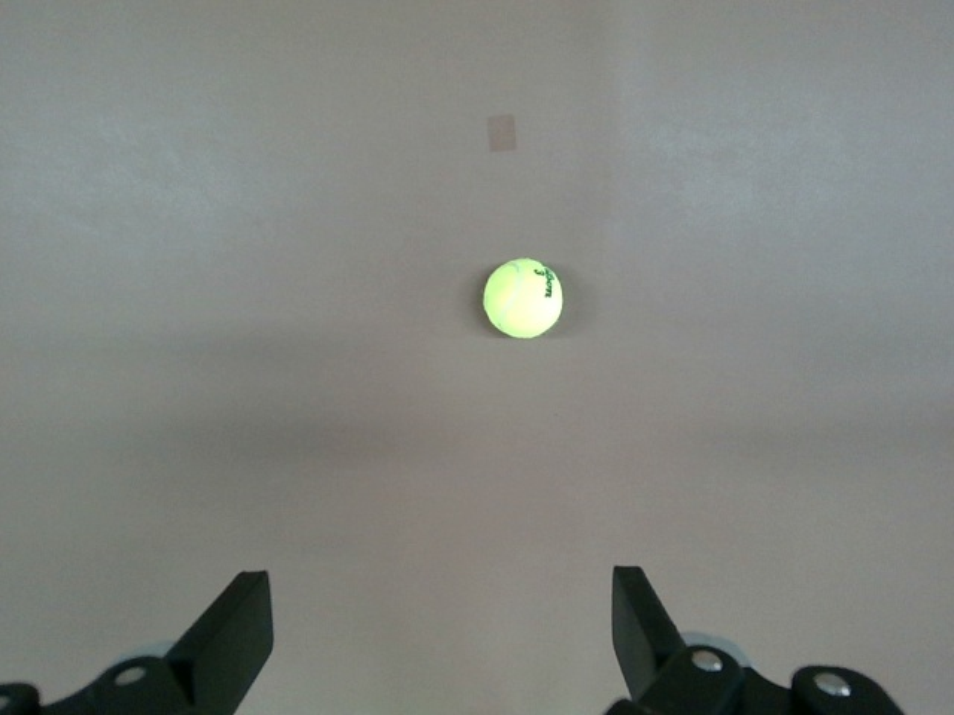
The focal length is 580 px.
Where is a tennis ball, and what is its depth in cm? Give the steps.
Pixel: (522, 294)
Edges: (522, 258), (522, 337)
Size in pixels = 337 - 258 = 79 px
Actual size ≈ 6.7 cm
Distance from the camera = focal length * actual size / size in pixels = 580 * 6.7 / 79 = 49.2 cm
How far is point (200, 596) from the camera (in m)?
0.607
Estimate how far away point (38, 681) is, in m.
0.632
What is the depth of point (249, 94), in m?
0.497
